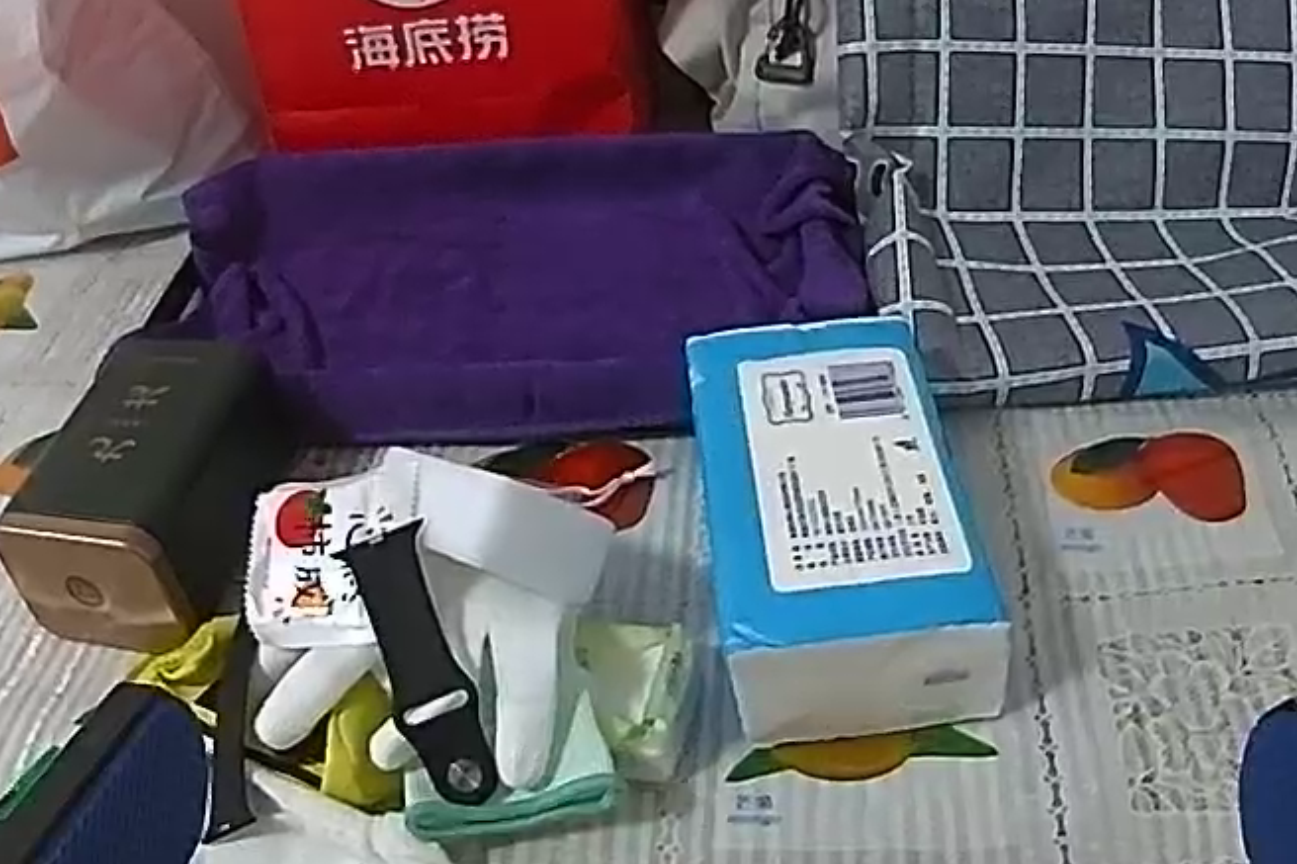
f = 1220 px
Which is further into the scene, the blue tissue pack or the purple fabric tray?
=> purple fabric tray
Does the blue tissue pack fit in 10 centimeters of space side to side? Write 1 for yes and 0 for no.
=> 1
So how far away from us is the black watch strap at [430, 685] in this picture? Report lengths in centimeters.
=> 35.6
